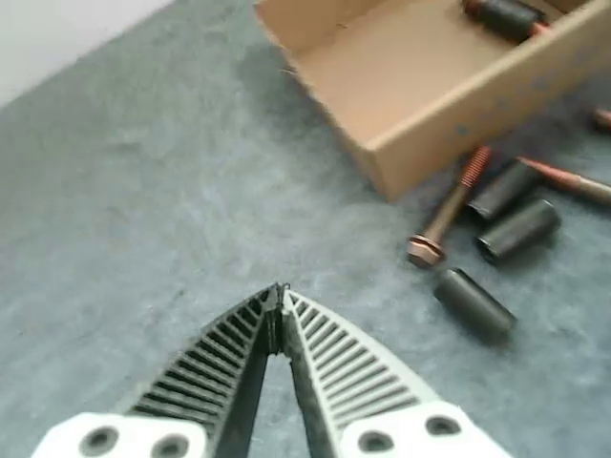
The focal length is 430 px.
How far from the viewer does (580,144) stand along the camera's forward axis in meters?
0.216

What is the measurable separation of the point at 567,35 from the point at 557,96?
44 mm

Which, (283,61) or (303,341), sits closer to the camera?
(303,341)

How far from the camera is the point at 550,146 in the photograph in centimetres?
22.1

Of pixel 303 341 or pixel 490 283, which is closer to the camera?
pixel 303 341

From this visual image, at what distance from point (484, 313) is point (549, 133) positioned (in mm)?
107

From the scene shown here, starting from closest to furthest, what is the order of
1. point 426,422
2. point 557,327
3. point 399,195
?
point 426,422, point 557,327, point 399,195

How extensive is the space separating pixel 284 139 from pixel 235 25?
14.2cm

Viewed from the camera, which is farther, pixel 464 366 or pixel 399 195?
pixel 399 195

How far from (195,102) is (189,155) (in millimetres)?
51

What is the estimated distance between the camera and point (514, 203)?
0.207 m

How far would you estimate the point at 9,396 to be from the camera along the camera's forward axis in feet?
0.913

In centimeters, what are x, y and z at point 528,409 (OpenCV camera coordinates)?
(9.2, 7.4, 17.8)

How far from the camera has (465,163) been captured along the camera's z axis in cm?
23.3

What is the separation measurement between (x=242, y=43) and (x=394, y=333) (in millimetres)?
262

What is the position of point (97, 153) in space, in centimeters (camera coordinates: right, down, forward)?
(-17.0, -6.2, 35.3)

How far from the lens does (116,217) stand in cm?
31.3

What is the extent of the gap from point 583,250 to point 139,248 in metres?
0.257

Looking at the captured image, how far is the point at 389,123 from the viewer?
26.1 cm

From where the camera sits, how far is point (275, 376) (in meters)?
0.221

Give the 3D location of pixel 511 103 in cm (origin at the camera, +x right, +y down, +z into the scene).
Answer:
(10.2, -6.3, 21.5)

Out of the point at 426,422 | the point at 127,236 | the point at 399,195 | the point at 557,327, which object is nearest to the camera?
the point at 426,422

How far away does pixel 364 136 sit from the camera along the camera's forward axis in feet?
0.865
